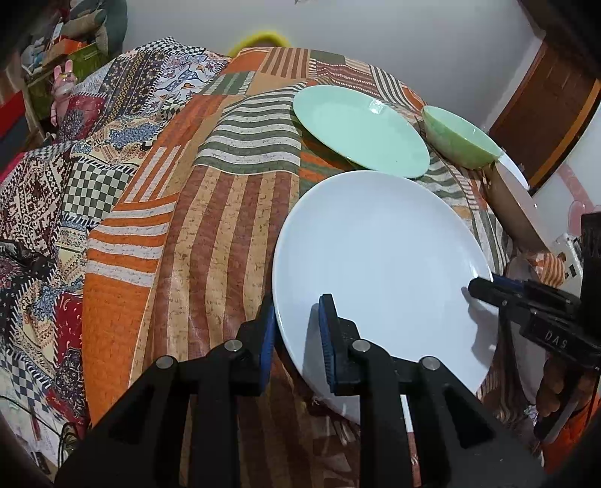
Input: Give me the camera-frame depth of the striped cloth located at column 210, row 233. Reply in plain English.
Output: Along the camera's viewing axis, the striped cloth located at column 210, row 233 is 13.8 centimeters out.
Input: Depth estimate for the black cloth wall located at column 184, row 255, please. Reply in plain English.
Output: I don't see the black cloth wall anywhere in the frame.
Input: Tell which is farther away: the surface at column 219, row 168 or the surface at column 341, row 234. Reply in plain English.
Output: Of the surface at column 219, row 168 and the surface at column 341, row 234, the camera is farther from the surface at column 219, row 168.
